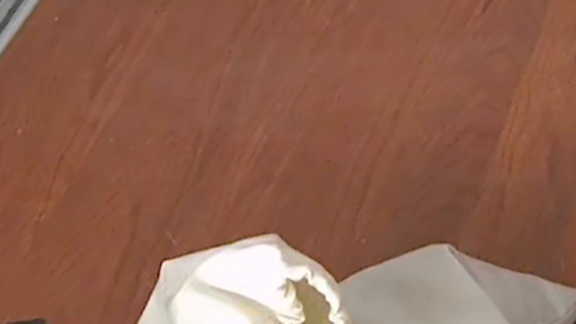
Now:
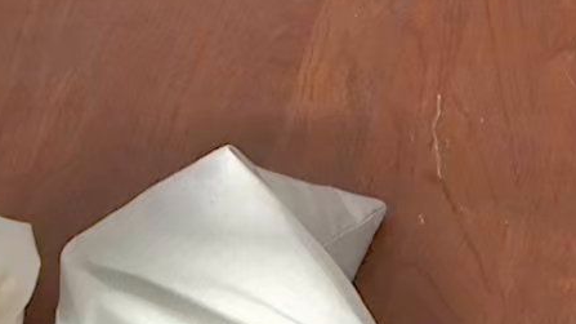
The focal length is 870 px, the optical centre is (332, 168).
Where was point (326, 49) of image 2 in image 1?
[527, 123]
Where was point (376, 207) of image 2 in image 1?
out of view
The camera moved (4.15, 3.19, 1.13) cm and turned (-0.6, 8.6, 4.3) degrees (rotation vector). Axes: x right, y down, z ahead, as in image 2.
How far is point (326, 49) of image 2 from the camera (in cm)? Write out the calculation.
Match in image 1: (527, 123)
Lens distortion: small, but non-square pixels can throw off triangulation
Depth by eye ≈ 55.4 cm
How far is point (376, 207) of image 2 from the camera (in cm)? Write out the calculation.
Match in image 1: out of view, so can't triangulate
Depth by eye ≈ 46.9 cm
